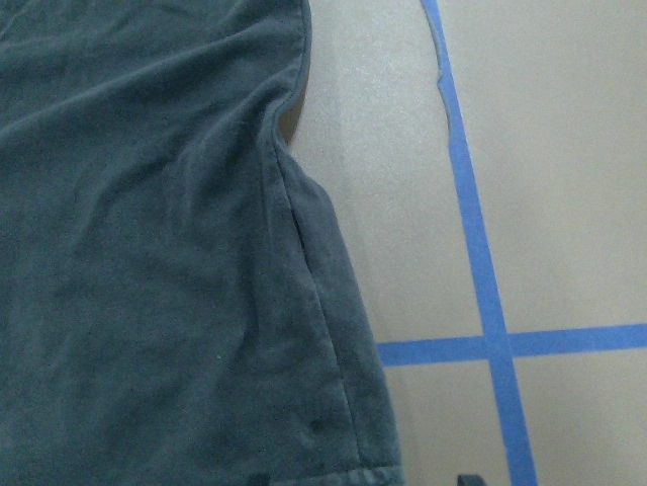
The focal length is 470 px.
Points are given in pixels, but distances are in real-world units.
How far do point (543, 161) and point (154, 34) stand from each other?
8.84 inches

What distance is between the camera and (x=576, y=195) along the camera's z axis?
22.1cm

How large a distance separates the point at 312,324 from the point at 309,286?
0.63 inches

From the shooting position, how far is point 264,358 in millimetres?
192

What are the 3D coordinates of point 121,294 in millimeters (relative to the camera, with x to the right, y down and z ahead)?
(-90, 23, 208)

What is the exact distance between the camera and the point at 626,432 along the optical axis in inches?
7.08

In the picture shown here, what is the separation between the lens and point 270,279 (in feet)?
0.663

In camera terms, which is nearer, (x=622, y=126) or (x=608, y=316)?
(x=608, y=316)

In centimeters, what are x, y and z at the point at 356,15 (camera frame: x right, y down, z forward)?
(1.8, -13.2, 27.3)

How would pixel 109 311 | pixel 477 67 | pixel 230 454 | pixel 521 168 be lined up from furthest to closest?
pixel 477 67, pixel 521 168, pixel 109 311, pixel 230 454

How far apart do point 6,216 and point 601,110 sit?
0.302 meters

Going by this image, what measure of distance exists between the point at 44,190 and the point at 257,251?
11.4 centimetres

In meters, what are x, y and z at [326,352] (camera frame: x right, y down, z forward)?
(0.000, 0.045, 0.187)

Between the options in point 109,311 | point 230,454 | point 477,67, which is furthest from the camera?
point 477,67

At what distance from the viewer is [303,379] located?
18.7 cm

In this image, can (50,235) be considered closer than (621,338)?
No

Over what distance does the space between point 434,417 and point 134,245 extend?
0.151 meters

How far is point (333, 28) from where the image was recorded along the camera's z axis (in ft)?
0.885

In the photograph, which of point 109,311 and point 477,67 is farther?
point 477,67

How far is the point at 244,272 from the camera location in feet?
0.680

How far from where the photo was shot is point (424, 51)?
0.260 m

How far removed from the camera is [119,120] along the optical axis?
24.4cm

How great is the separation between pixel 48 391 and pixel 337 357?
4.73 inches
